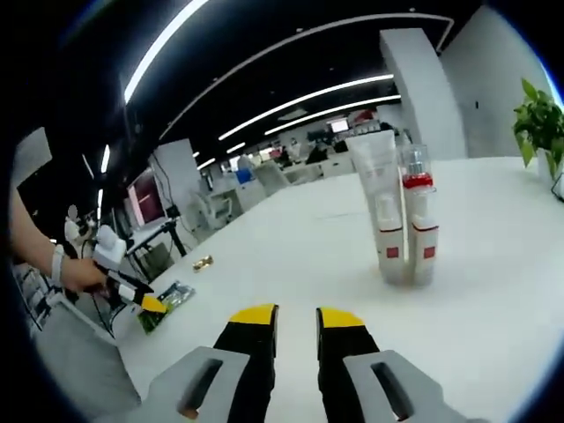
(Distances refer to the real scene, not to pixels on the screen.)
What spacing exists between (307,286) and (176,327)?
244mm

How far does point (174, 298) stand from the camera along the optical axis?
325 mm

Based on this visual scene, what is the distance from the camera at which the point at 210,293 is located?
0.324 m

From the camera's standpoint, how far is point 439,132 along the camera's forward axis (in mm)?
1725

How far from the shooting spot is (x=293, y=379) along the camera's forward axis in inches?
5.31

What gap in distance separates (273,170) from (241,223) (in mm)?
1290

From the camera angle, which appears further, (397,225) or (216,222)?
(216,222)

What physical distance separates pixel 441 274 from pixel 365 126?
5.300m

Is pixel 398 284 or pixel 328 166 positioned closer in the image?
pixel 398 284

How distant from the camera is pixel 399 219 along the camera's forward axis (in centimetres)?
18.1

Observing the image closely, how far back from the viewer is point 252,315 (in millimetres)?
87

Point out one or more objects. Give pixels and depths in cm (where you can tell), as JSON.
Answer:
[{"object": "tall white tube", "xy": [377, 181], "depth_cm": 19.6}, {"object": "green pack", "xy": [172, 300], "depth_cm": 32.0}, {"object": "white table", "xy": [493, 291]}, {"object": "red band", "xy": [416, 183]}]

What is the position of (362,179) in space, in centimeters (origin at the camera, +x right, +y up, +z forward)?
(8.0, 4.9, 20.4)

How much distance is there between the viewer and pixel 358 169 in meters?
0.203

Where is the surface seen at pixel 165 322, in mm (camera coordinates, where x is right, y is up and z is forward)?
(-247, -194, 255)

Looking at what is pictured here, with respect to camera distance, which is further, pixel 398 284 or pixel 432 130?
pixel 432 130

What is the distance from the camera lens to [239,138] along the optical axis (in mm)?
4994

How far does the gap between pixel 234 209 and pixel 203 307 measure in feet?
9.496
